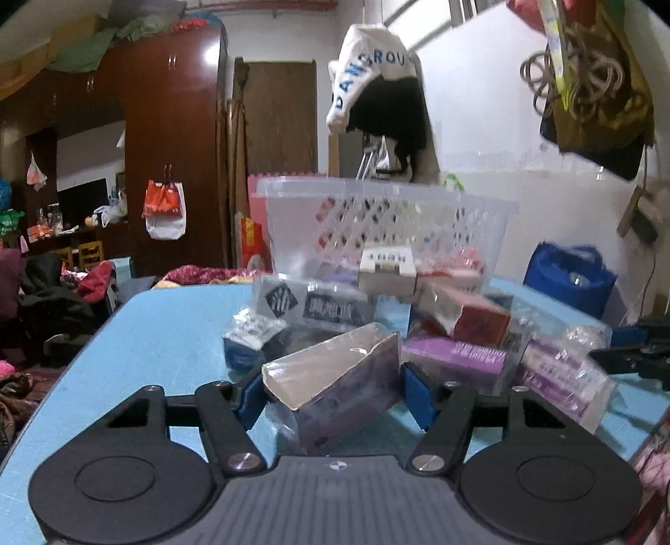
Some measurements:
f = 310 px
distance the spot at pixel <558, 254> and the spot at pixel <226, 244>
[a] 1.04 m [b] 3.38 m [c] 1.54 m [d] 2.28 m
[d]
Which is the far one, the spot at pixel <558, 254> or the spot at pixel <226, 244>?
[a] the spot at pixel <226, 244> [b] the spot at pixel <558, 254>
[a]
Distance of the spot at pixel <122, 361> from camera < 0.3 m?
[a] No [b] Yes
[b]
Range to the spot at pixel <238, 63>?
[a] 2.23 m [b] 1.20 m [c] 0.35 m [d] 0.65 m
[a]
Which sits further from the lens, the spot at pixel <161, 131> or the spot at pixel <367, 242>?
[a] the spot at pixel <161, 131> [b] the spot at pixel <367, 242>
[a]
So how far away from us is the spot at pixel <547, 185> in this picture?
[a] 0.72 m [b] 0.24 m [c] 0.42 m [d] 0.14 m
[a]
